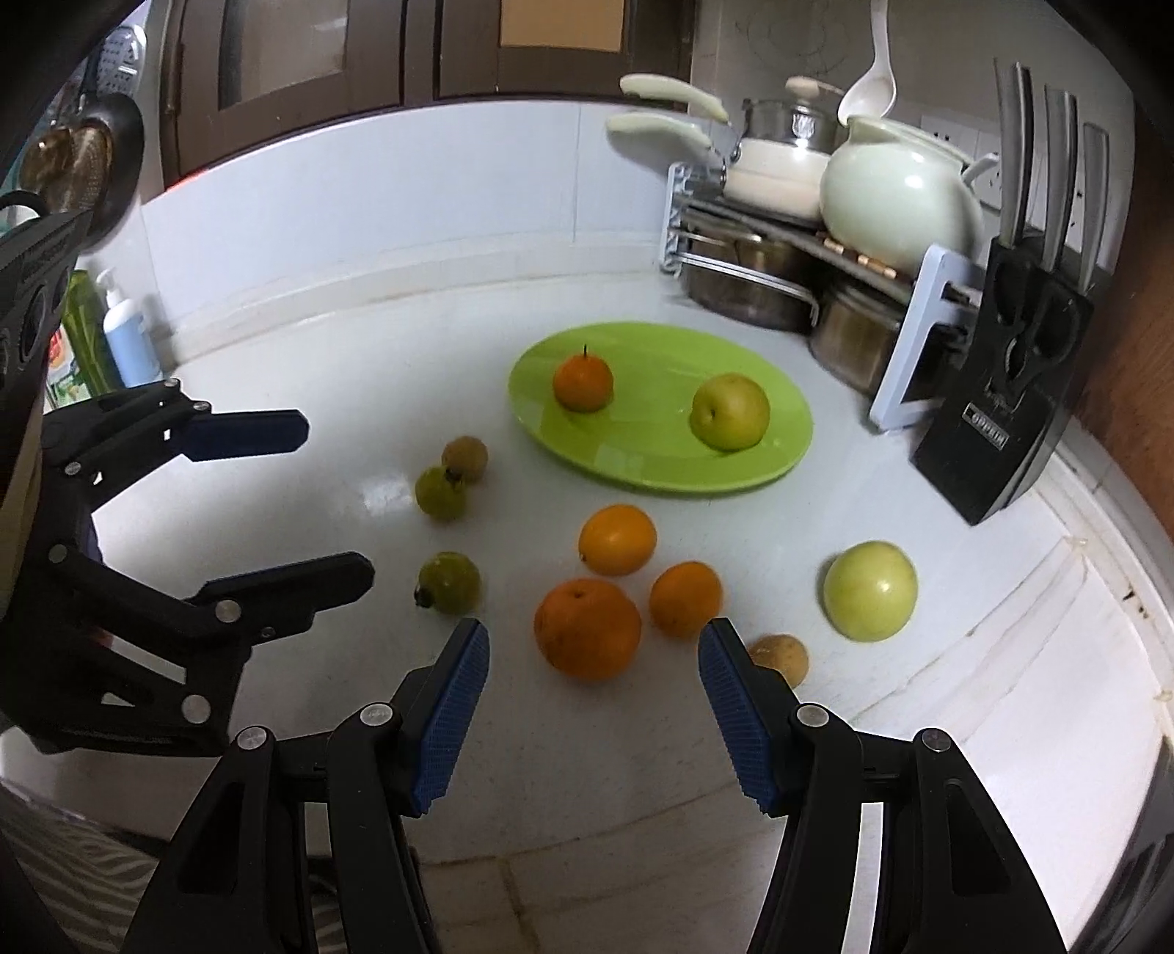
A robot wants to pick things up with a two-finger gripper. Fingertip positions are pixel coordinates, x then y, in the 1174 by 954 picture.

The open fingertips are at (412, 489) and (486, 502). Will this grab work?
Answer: Yes

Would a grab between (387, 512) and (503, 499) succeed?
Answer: Yes

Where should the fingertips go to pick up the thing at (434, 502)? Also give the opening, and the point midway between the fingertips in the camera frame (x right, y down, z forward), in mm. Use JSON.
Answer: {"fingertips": [[405, 510], [483, 498]], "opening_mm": 44, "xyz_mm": [-82, 0, 239]}

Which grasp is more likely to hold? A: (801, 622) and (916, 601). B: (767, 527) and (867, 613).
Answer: A

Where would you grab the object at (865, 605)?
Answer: [[812, 558], [908, 649]]

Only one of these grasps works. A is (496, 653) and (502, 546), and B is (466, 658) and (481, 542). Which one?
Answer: B

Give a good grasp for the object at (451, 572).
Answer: [[399, 613], [503, 578]]

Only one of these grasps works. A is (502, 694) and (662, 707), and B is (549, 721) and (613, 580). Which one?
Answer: B

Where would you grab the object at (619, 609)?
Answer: [[511, 638], [661, 651]]

